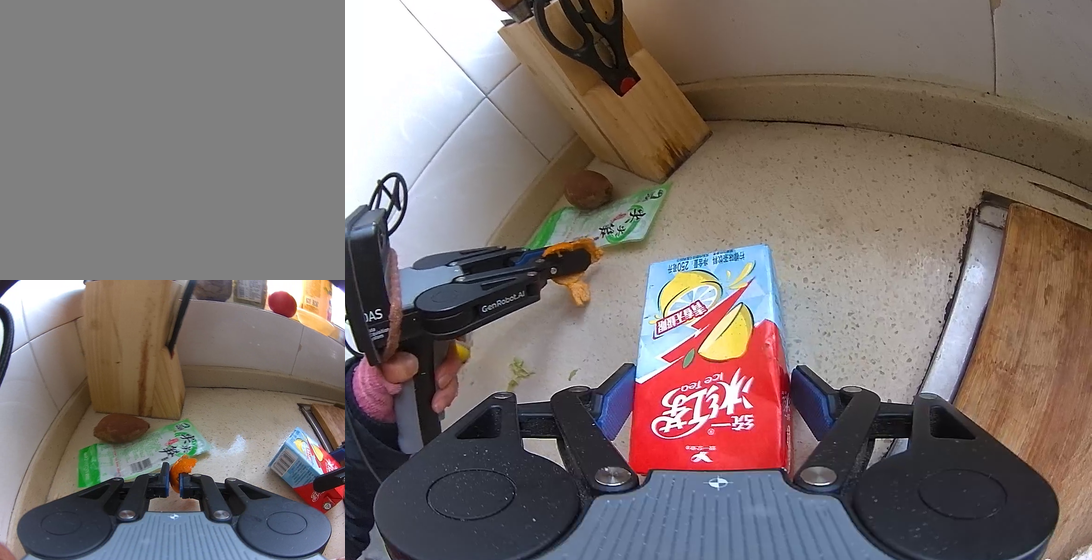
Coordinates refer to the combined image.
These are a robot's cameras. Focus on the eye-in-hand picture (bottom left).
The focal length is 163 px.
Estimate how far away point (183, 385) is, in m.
0.273
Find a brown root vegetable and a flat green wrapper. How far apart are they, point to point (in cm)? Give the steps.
Brown root vegetable: pixel (121, 427), depth ≈ 19.9 cm
Flat green wrapper: pixel (140, 454), depth ≈ 20.2 cm
Difference across the image ≈ 4.2 cm
Depth difference = 20.2 − 19.9 = 0.3 cm
Straight-line distance = √(difference across the image² + depth difference²) = √(4.2² + 0.3²) = 4.2 cm
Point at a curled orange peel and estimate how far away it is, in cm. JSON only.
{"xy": [183, 467], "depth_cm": 12.9}
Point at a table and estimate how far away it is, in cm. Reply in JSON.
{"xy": [237, 420], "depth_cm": 24.2}
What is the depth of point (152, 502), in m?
0.160
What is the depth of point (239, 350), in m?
0.260
